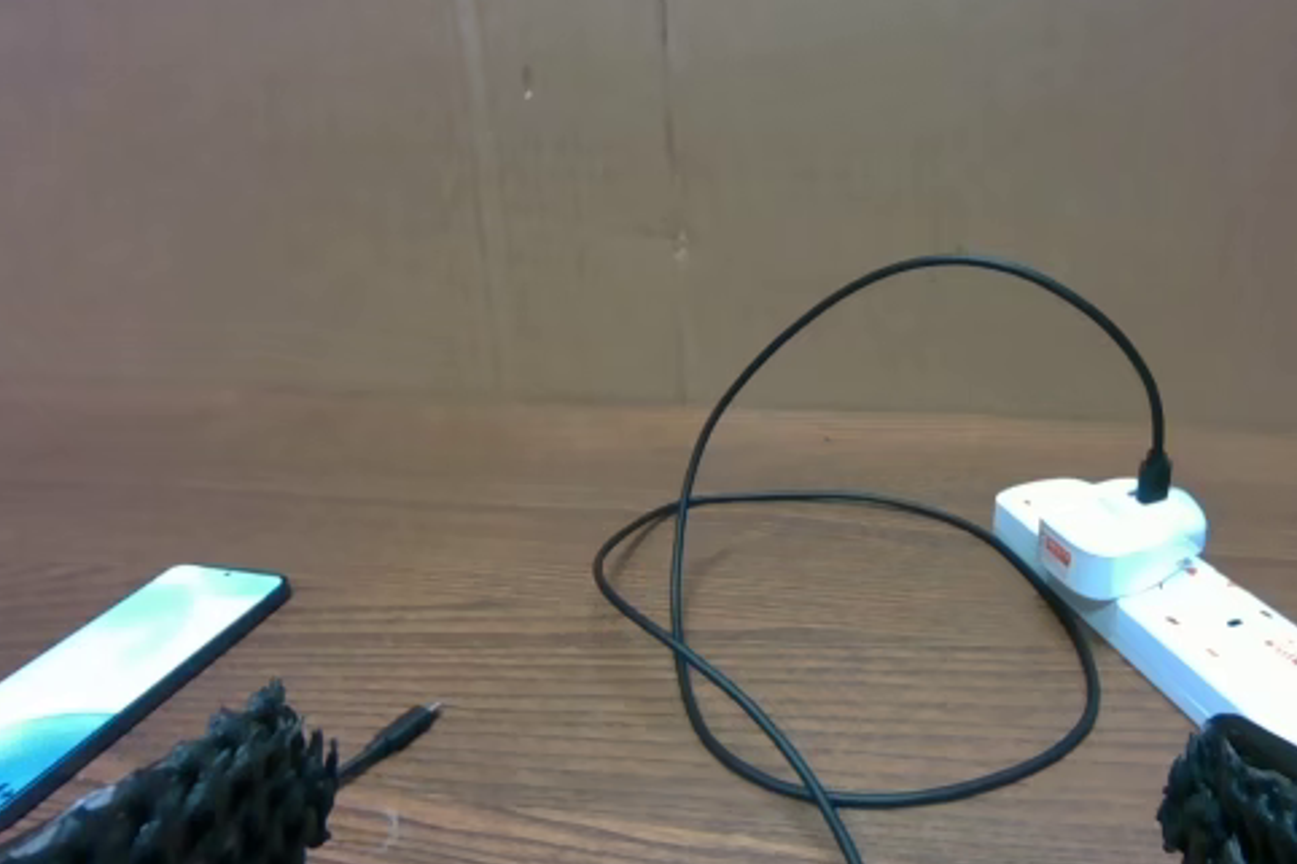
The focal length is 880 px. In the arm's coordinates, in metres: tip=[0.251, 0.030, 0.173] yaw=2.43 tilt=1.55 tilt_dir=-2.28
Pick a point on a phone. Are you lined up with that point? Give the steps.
Phone: at (12, 744)
Spot straight below the gripper: below the picture
Offset right in the picture ≈ -0.310 m
Offset up in the picture ≈ 0.188 m
Picture right, in the arm's axes = (cos(yaw), sin(yaw)) = (cos(2.43), sin(2.43)) = (-0.757, 0.653)
Picture up, in the arm's axes = (-sin(yaw), cos(yaw)) = (-0.653, -0.757)
Move = offset right * picture right + offset up * picture up = -0.310 * (-0.757, 0.653) + 0.188 * (-0.653, -0.757) = (0.112, -0.345) m
New position = tip + move = (0.251, 0.030) + (0.112, -0.345) = (0.363, -0.315) m
Distance to move = sqrt(0.112^2 + (-0.345)^2) = 0.363 m
Lined up (within 0.02 m)? 0.363 >= 0.02, so no
